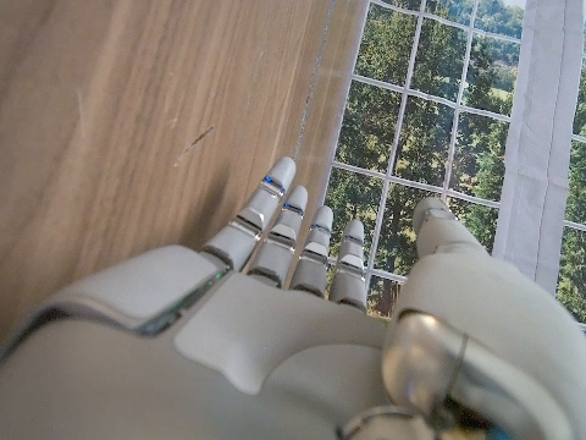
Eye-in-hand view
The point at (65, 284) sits 4 inches from the camera.
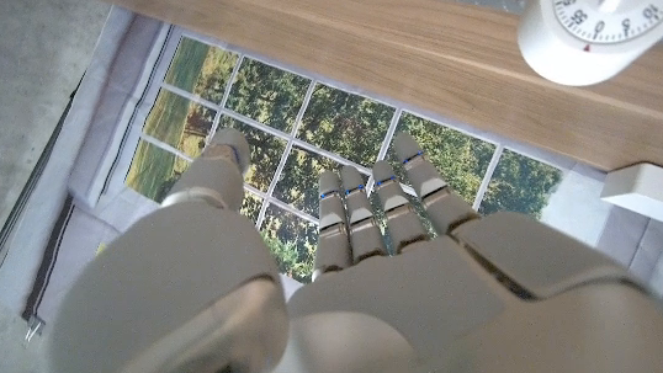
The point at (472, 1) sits 11 inches from the camera.
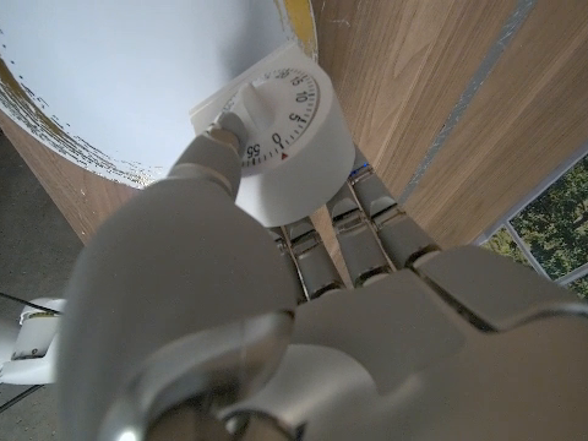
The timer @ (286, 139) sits 5 inches from the camera.
